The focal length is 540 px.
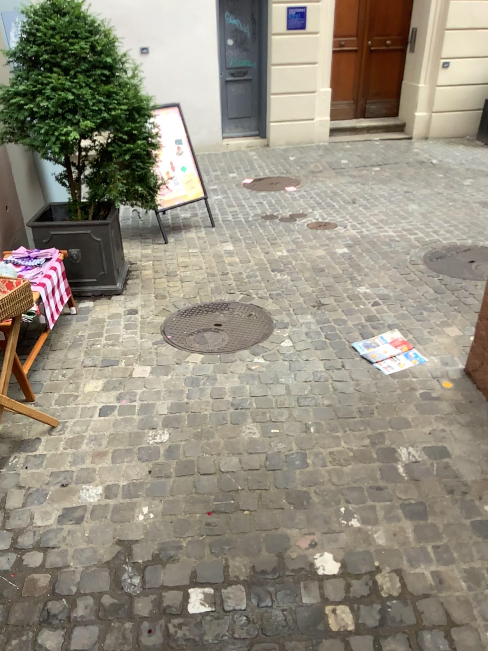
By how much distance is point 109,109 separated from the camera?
11.2 ft

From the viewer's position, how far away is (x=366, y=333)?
129 inches

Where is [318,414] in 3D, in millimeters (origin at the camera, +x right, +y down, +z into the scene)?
(363, 466, 2611)

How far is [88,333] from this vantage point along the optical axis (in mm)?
3371

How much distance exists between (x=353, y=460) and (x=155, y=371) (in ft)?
3.93

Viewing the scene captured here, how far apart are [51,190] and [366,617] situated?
13.3 feet

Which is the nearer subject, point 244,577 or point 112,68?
point 244,577

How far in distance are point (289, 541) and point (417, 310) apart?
6.56 feet

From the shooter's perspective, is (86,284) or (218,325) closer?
(218,325)

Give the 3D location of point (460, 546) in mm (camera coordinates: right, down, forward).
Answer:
(785, 825, 1945)

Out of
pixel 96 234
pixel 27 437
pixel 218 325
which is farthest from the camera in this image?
pixel 96 234

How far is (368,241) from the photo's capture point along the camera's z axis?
4.68 meters

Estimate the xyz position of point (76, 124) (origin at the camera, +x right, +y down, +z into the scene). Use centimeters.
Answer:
(-102, -118, 328)

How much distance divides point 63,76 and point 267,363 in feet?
7.03

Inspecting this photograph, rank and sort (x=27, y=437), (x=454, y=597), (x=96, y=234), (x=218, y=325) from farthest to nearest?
(x=96, y=234) → (x=218, y=325) → (x=27, y=437) → (x=454, y=597)

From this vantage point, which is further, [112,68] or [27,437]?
[112,68]

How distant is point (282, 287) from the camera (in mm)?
3910

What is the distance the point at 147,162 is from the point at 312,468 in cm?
237

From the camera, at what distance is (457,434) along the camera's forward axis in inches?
96.1

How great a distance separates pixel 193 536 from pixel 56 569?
494 mm

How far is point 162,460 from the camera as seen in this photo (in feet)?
7.77

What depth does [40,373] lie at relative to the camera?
2.98 meters

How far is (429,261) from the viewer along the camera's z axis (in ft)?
13.9
